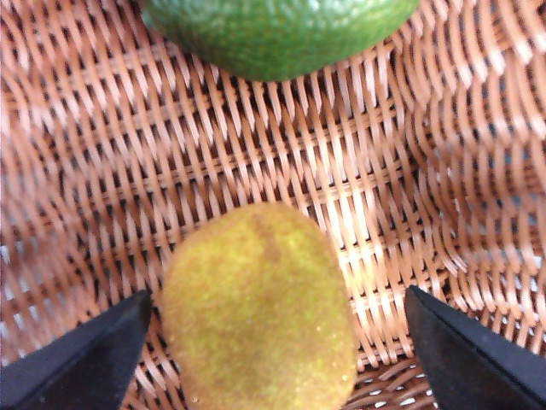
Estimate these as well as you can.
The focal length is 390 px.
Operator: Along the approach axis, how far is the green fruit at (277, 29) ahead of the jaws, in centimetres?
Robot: 0.8 centimetres
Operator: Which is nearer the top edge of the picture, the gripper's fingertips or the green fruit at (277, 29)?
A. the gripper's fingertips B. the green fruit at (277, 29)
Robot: B.
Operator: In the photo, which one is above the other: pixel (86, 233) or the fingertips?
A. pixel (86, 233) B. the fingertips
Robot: A.
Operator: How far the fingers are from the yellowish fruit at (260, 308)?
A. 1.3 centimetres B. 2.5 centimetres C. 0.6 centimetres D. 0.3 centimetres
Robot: B.
